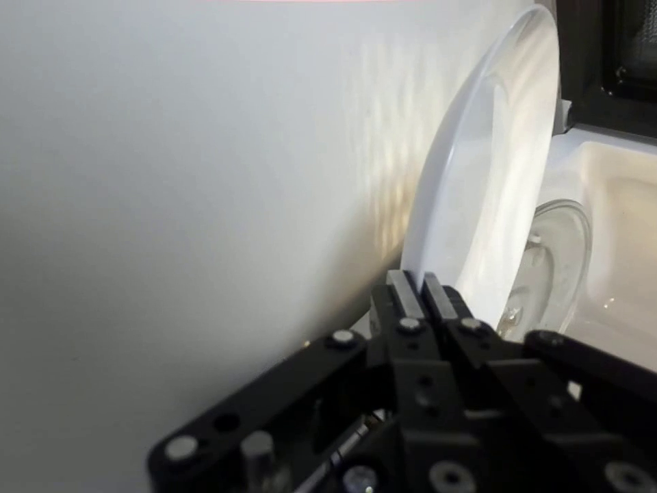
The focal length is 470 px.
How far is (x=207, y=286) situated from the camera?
282 mm

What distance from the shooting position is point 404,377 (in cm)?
9.7

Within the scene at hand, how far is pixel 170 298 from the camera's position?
26.9 centimetres

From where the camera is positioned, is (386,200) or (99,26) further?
(386,200)

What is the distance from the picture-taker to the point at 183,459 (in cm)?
8.0

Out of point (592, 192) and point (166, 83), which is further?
point (592, 192)

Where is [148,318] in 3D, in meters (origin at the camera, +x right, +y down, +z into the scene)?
(-0.102, 0.041, 0.264)

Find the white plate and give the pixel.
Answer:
[494, 161]

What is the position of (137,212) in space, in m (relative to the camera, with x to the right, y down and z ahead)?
(-0.097, -0.017, 0.237)

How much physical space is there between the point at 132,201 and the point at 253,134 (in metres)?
0.07

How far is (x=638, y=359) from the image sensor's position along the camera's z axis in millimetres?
543

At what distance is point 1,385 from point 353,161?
23.5 cm

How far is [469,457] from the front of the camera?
2.95 inches

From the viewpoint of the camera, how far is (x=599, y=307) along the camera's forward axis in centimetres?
56.5

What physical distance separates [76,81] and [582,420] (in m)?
0.21

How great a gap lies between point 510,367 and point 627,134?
40.0 centimetres

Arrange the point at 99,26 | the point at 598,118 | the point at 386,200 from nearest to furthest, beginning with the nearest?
the point at 99,26
the point at 386,200
the point at 598,118

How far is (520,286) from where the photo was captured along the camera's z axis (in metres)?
0.45
